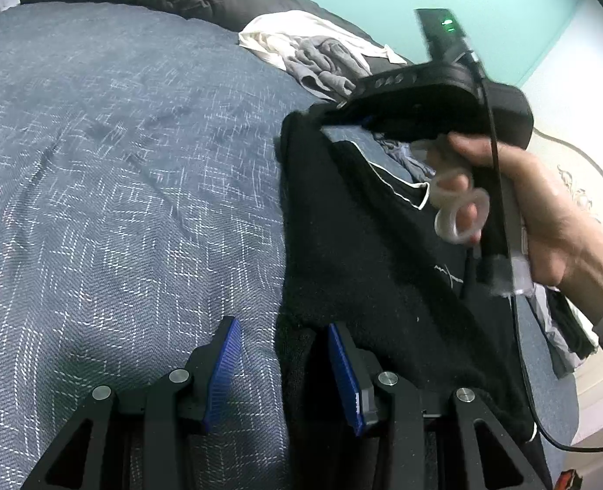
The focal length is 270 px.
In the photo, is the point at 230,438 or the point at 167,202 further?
the point at 167,202

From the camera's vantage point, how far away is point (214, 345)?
88 millimetres

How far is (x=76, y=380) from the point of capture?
6.0 centimetres

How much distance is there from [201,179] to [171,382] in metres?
0.123

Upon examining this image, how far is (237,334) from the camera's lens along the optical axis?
0.105 m

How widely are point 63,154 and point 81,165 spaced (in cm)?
1.8

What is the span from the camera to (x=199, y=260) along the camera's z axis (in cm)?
12.1

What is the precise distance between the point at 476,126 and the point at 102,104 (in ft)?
0.859

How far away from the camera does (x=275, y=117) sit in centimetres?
27.5

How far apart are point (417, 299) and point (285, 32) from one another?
589 millimetres

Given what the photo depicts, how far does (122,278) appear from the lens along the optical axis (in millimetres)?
93

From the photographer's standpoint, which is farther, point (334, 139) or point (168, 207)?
point (334, 139)

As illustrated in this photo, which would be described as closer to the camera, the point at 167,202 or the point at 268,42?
the point at 167,202

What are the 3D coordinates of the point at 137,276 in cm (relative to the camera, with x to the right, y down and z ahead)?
(-6.9, 1.3, 9.8)

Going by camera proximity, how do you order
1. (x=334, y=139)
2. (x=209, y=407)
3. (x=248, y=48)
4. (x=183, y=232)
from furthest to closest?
(x=248, y=48)
(x=334, y=139)
(x=183, y=232)
(x=209, y=407)

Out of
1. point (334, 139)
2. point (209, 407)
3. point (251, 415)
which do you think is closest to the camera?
point (209, 407)

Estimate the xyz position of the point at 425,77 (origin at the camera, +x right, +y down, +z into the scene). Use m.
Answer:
(0.072, -0.094, 0.118)

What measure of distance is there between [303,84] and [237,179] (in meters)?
0.387

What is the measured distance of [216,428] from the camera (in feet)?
0.263

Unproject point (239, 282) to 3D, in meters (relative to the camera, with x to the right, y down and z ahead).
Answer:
(-0.030, 0.018, 0.128)

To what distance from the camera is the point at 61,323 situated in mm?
67

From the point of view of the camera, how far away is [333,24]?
1.801 feet

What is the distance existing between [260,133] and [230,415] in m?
0.223
